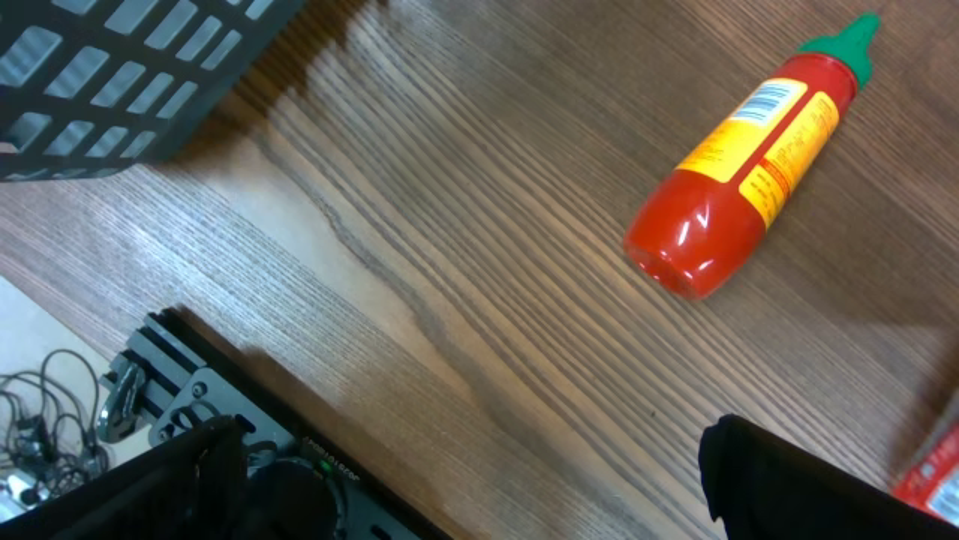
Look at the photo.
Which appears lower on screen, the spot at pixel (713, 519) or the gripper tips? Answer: the spot at pixel (713, 519)
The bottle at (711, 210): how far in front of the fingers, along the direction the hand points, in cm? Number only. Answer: 16.8
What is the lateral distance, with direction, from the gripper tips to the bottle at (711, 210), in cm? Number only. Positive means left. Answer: -11.9
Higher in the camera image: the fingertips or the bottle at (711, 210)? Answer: the bottle at (711, 210)
